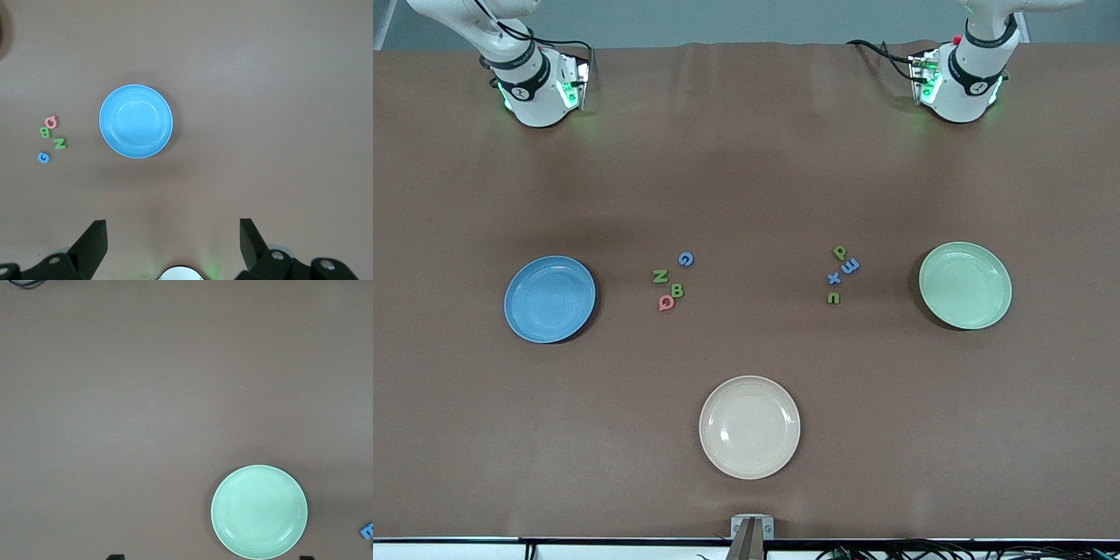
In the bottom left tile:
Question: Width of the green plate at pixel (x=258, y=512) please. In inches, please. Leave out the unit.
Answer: 7.9

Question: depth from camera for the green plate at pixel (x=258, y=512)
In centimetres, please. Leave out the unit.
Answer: 62.9

